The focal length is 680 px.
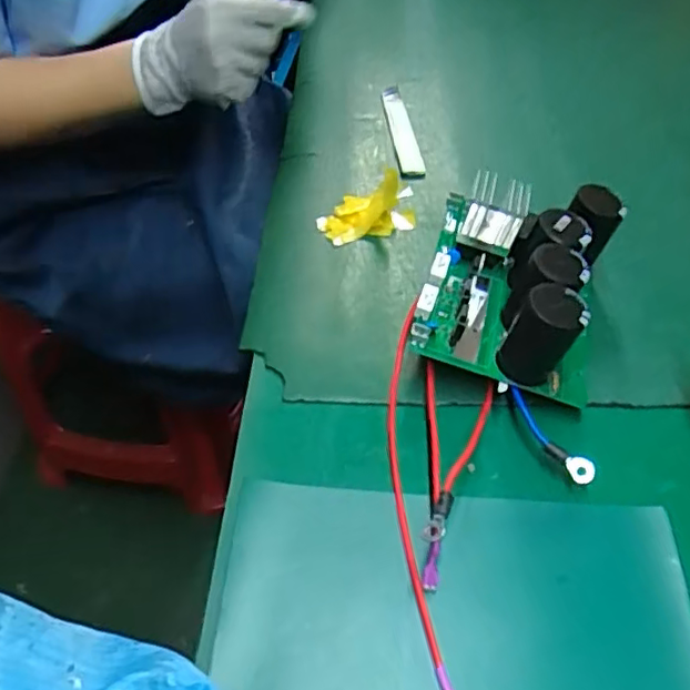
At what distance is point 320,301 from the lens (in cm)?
46.2

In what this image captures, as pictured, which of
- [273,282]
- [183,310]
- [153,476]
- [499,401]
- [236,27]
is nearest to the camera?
[499,401]

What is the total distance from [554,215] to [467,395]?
0.12m

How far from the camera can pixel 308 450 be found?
0.39m

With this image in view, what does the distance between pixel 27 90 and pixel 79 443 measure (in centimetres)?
63.2

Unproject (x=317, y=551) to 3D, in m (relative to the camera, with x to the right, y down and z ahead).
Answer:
(-0.014, 0.107, 0.350)

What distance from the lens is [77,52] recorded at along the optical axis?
59.4cm

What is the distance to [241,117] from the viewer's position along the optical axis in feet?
2.50

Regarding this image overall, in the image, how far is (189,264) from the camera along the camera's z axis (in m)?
0.67

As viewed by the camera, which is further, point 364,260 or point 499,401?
point 364,260

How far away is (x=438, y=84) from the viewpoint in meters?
0.69

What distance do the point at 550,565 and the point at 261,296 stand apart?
244mm

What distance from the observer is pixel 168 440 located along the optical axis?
1047 mm

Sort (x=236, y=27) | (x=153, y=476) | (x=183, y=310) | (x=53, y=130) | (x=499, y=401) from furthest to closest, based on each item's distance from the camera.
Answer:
(x=153, y=476), (x=183, y=310), (x=53, y=130), (x=236, y=27), (x=499, y=401)

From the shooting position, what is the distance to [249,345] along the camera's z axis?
1.430 ft

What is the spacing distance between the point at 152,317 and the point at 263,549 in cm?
41.3

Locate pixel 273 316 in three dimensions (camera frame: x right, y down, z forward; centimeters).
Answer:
(-4.7, -1.9, 44.8)

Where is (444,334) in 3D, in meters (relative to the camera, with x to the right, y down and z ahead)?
(0.060, -0.006, 0.410)

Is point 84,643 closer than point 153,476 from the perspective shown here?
Yes

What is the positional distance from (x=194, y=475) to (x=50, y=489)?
0.32 meters

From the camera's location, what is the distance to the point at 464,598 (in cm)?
33.8

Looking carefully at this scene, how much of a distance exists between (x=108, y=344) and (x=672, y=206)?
0.57m

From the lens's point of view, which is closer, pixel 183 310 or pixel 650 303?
pixel 650 303
